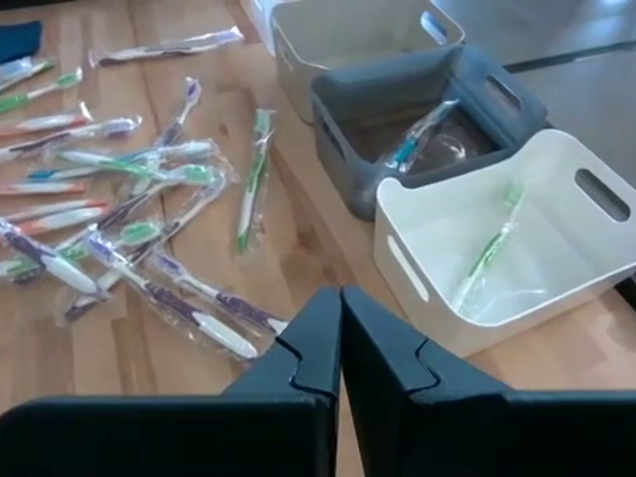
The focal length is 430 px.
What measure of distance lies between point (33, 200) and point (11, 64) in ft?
0.839

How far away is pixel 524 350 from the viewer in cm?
34.5

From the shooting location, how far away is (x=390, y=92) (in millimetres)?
458

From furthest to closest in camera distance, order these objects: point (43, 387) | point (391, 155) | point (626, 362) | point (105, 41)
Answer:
point (105, 41)
point (391, 155)
point (626, 362)
point (43, 387)

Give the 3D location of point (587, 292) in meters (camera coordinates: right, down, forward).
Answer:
(0.198, 0.039, 0.319)

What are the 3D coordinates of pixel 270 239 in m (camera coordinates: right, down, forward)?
(-0.044, 0.000, 0.397)

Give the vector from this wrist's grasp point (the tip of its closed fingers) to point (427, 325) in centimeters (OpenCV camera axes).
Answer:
(7.4, 4.7, 21.5)

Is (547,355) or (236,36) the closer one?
(547,355)

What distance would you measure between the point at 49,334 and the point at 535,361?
1.257ft

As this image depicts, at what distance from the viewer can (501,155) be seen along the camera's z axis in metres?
0.399

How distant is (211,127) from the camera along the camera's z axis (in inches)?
19.08

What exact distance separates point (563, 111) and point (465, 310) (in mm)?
1882

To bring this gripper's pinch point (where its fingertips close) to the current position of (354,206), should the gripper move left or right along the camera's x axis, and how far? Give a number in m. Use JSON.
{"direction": "right", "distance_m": 0.026}

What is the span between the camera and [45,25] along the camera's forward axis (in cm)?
60.2

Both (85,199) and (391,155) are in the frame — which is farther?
(391,155)

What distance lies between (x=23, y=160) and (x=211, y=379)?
323mm

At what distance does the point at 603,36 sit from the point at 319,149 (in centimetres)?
253.4

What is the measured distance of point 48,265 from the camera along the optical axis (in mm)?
346

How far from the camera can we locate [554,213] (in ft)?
1.343

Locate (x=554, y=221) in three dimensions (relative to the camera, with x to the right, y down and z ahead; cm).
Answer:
(22.3, -1.6, 41.0)

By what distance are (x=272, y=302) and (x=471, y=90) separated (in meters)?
0.316

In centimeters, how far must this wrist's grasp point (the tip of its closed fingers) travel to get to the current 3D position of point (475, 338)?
22.1

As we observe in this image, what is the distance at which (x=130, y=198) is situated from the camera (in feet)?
1.354

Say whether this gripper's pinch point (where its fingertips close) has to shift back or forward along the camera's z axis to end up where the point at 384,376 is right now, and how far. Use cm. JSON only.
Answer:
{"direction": "back", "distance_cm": 3.9}

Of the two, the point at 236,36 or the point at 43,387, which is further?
the point at 236,36

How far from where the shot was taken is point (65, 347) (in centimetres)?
32.7

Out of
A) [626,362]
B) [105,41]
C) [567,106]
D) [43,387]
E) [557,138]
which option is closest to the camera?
[43,387]
